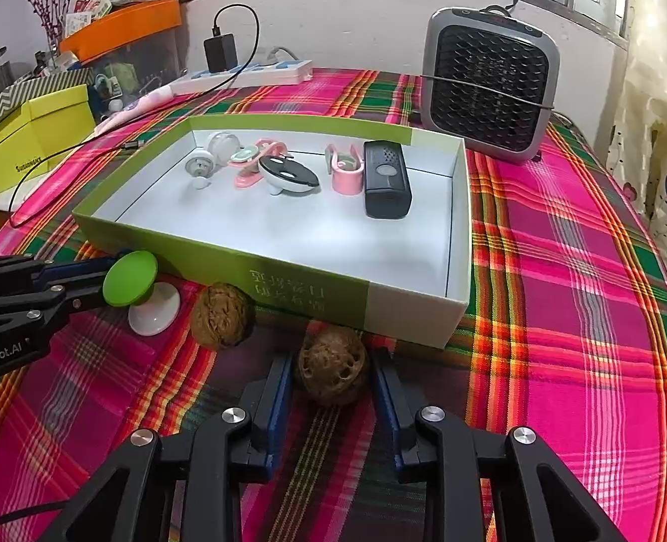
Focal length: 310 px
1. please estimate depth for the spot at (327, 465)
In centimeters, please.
10.0 centimeters.
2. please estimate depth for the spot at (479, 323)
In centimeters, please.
13.7 centimeters.
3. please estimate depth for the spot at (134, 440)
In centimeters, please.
5.9 centimeters.
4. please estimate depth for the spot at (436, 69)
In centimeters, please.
20.6 centimeters.
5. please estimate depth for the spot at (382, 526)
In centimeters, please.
8.3 centimeters.
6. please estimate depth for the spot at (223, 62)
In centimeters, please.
40.1 centimeters.
